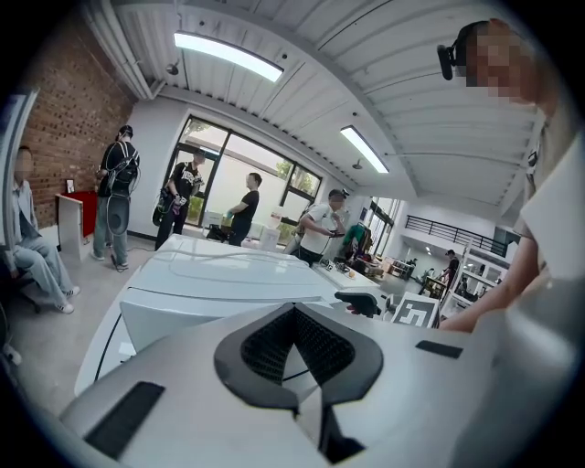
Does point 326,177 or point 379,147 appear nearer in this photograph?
point 379,147

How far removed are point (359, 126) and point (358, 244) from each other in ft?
10.955

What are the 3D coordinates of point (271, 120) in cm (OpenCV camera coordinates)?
(-40.5, -228.6, 223.6)

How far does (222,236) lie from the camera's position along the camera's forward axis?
234.1cm

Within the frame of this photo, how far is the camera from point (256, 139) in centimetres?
262.5

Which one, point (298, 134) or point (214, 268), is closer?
point (214, 268)

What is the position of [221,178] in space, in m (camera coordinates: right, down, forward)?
(-1.497, -1.227, 2.647)

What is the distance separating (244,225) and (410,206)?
17.579 ft

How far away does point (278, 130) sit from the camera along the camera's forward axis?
2501 mm

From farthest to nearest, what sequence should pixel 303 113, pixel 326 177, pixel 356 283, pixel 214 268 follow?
pixel 326 177 → pixel 303 113 → pixel 356 283 → pixel 214 268

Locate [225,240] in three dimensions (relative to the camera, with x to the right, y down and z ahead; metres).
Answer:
(-1.217, 0.093, 2.391)

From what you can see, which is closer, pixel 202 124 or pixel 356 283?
pixel 356 283

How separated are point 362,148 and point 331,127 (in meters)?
0.732

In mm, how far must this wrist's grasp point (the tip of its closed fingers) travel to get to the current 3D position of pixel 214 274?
223

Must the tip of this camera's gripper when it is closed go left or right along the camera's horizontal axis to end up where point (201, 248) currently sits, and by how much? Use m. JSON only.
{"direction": "left", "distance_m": 0.259}

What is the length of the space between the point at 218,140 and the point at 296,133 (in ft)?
5.433

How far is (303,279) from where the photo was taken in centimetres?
39.2

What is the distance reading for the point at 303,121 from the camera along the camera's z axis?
2.026 meters

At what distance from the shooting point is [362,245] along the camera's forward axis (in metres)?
4.119

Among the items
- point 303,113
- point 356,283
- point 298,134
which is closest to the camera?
point 356,283

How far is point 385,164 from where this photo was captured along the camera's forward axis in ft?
6.197

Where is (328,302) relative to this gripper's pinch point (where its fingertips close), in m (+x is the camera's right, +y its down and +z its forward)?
(0.080, 0.105, 0.195)

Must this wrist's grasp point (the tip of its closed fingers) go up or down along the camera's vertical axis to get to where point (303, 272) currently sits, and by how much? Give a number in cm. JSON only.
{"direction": "down", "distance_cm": 6.8}

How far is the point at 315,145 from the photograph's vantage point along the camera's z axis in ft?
8.997

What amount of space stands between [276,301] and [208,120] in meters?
3.481

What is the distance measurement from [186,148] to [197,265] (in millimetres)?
3187

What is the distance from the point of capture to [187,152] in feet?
6.956
